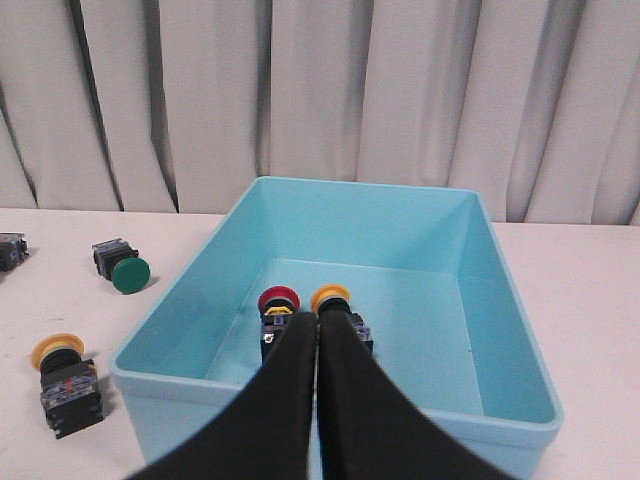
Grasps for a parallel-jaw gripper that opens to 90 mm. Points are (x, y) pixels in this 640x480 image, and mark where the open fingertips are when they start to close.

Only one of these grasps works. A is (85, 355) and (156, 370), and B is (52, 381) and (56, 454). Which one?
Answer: B

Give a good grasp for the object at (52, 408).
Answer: [[29, 420], [117, 388]]

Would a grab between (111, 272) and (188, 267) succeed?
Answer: No

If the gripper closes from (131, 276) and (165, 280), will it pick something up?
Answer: No

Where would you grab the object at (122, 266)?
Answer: [[91, 285], [173, 280]]

